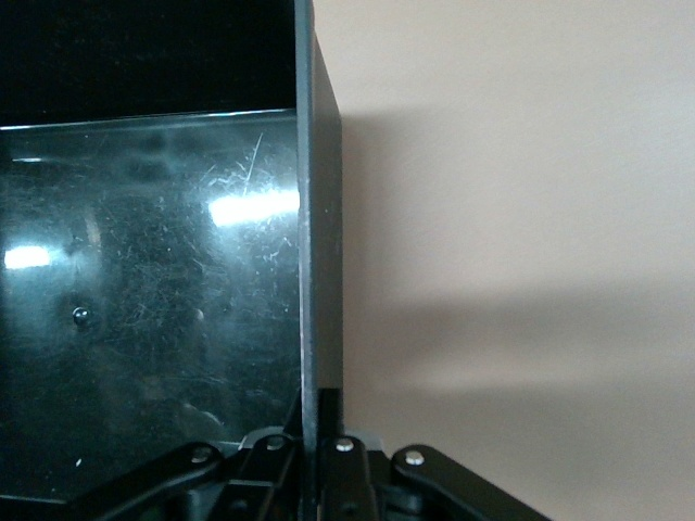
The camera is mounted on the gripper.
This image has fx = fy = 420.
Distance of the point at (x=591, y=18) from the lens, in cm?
Somewhere near 21.2 centimetres.

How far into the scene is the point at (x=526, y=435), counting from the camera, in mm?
That's 219 millimetres.

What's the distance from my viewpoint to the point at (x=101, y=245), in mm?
It's about 251 millimetres away.

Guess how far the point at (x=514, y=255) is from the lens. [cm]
It's 21.9 centimetres away.

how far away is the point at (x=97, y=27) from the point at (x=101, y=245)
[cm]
About 13.8 centimetres, straight-line.

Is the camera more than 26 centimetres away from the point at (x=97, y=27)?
Nope

